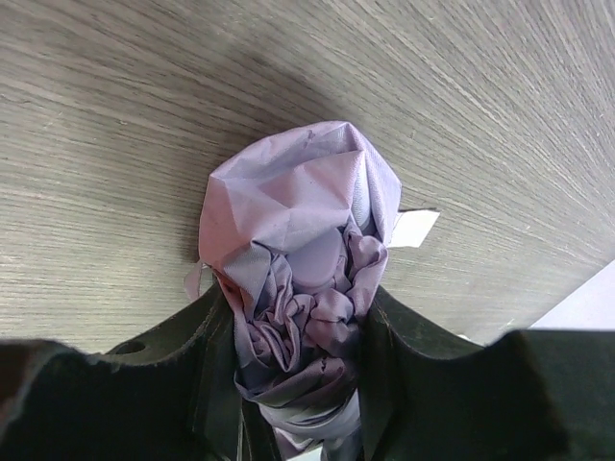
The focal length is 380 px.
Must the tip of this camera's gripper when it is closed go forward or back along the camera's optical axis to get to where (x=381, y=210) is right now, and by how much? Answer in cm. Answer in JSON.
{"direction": "back", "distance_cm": 2.6}

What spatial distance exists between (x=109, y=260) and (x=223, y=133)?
7.1 centimetres

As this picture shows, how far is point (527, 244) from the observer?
0.357 meters

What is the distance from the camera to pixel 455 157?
8.27 inches

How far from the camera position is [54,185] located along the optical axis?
0.123m

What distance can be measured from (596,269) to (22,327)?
692 mm

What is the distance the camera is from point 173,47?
111 millimetres

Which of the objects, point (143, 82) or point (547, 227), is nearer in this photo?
point (143, 82)

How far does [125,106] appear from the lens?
0.116 meters

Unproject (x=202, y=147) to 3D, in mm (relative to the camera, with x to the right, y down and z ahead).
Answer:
(-39, -31, 138)

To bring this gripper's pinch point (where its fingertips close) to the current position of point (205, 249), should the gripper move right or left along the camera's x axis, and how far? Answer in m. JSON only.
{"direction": "left", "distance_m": 0.028}

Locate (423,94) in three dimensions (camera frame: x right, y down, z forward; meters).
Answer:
(0.051, -0.062, 0.168)

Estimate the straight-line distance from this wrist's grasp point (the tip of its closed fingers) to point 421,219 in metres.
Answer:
0.120

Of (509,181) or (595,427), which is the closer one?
(595,427)

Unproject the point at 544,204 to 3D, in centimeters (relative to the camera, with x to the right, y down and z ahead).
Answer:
(19.6, -2.4, 31.0)

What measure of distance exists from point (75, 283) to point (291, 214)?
106 mm

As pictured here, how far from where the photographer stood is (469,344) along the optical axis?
0.078m

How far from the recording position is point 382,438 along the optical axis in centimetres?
9.2

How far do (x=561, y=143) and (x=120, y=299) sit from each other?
0.286m

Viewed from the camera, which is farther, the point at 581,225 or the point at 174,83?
the point at 581,225

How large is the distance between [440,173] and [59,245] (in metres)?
0.188

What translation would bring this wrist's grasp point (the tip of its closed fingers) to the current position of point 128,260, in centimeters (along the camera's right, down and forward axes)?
(-7.3, -0.6, 0.9)

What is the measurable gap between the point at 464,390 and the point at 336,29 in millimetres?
122

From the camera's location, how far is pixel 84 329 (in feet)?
0.573

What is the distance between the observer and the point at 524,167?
9.99 inches

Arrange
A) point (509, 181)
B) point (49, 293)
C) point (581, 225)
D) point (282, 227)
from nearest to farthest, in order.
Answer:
1. point (282, 227)
2. point (49, 293)
3. point (509, 181)
4. point (581, 225)

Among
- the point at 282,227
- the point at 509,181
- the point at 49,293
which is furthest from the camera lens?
the point at 509,181
